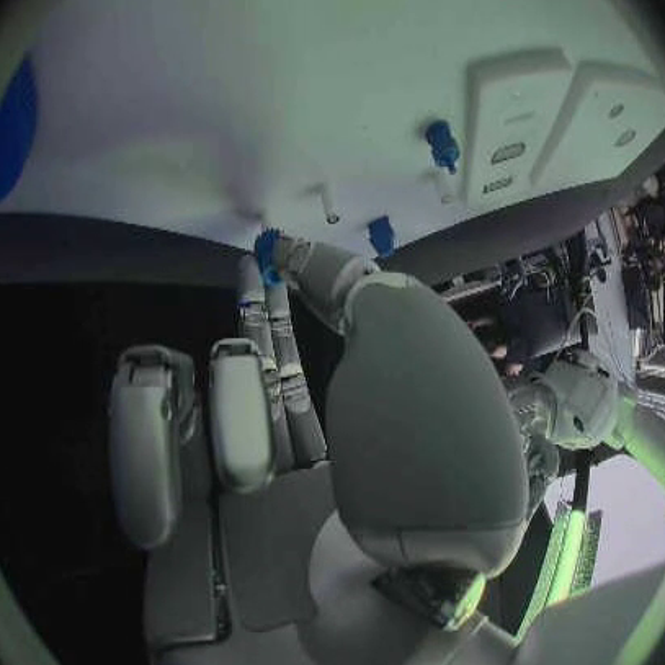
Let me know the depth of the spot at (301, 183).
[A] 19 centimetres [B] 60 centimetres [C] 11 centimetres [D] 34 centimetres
C
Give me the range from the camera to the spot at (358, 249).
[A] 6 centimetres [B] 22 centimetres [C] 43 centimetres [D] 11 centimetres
B
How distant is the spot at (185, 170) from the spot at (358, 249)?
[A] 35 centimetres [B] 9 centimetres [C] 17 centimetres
C
